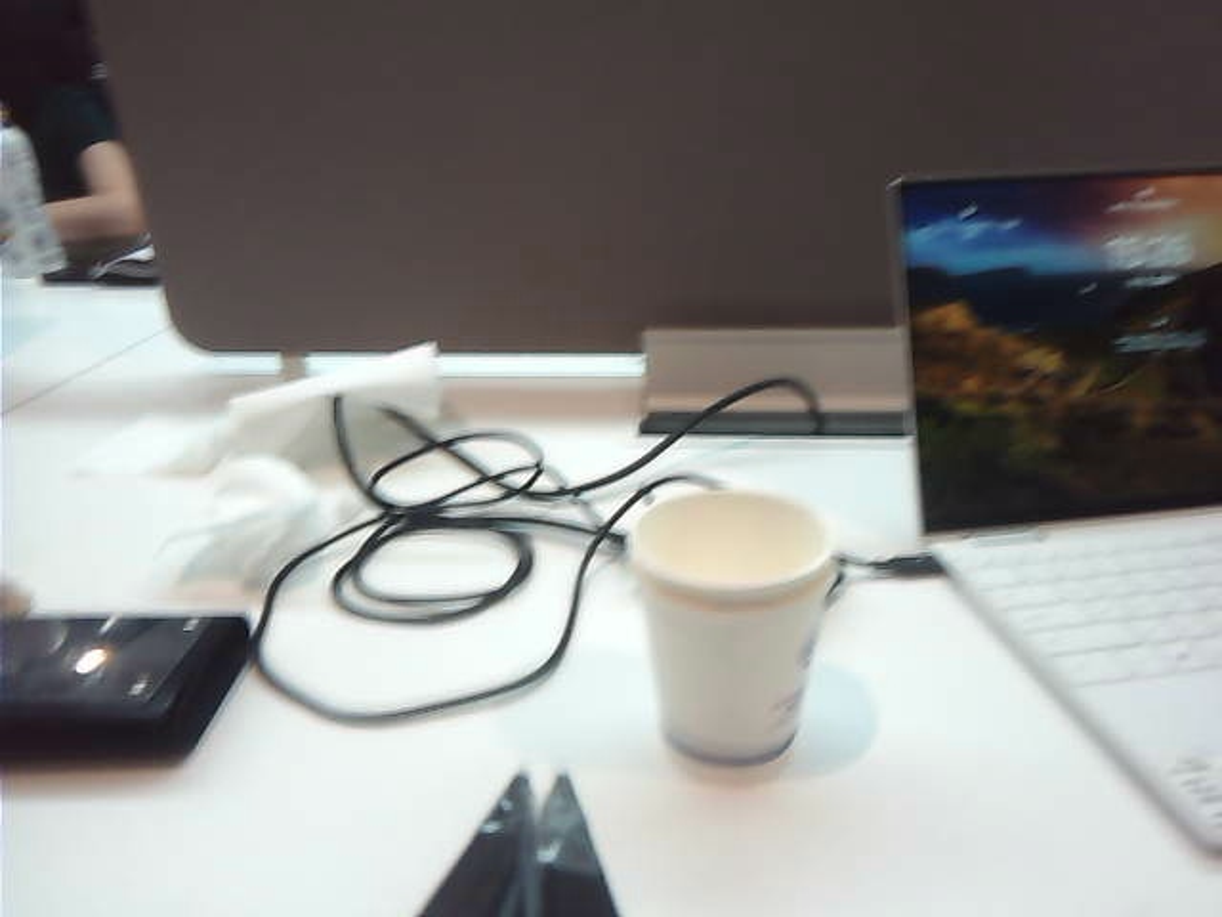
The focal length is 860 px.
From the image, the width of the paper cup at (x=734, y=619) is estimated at 6.4 cm.
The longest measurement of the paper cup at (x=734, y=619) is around 10.1 cm.
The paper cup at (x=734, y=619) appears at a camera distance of 28.4 cm.
